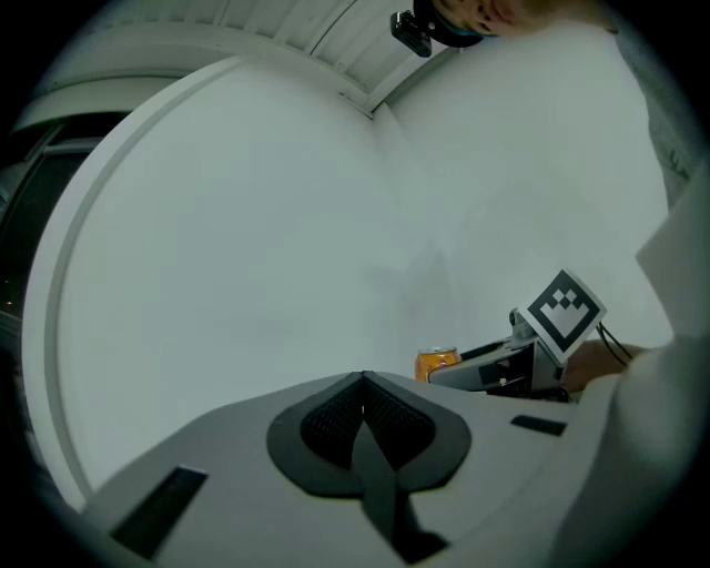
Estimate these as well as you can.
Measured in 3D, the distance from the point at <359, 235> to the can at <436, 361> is 15.8 in.
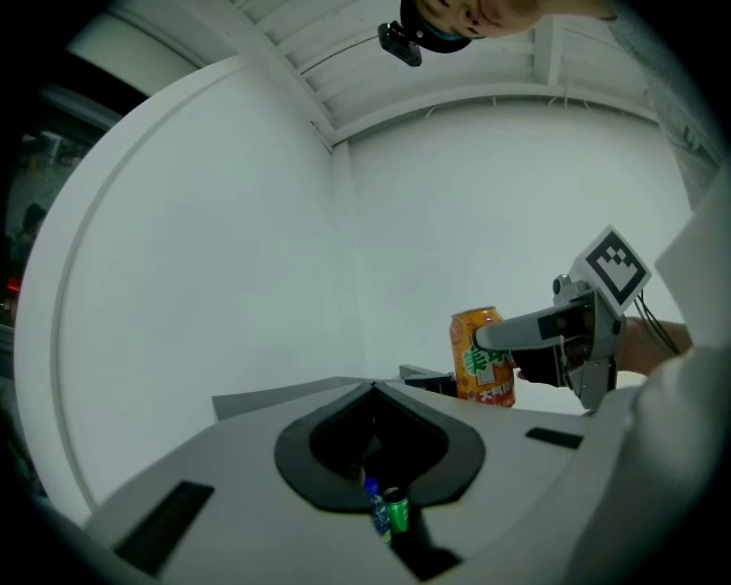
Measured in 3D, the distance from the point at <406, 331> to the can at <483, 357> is 24.5 in.
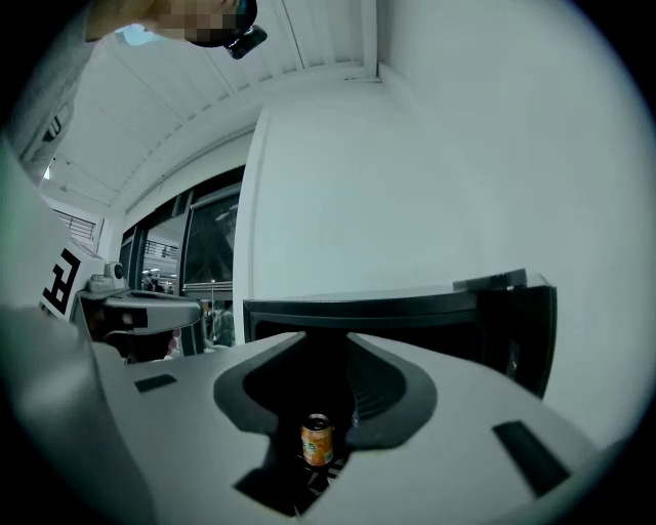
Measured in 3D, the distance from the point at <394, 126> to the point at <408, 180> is 16.3 in.
